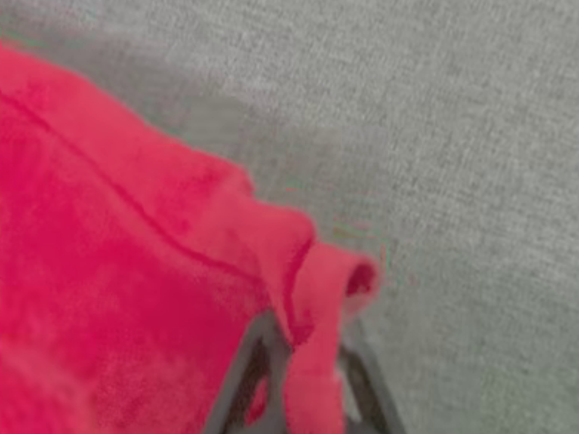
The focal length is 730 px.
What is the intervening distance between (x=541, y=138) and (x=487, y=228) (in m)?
0.03

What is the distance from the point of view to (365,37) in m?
0.21

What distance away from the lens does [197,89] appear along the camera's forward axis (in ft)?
0.67

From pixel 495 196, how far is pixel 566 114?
31mm

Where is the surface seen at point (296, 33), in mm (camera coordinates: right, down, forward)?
(2, -52, 207)

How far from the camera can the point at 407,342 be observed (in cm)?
18.1

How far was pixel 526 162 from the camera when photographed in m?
0.19

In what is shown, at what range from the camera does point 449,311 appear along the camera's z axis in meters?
0.18

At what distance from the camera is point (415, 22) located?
20.6cm

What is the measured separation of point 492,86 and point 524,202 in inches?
1.33

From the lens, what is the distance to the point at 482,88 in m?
0.20

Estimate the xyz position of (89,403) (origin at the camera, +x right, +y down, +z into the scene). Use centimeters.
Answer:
(-4.2, 3.9, 15.6)

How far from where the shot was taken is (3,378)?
0.16 m

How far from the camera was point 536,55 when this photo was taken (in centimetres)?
20.2

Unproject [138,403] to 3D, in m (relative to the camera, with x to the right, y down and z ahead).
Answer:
(-0.031, 0.038, 0.151)
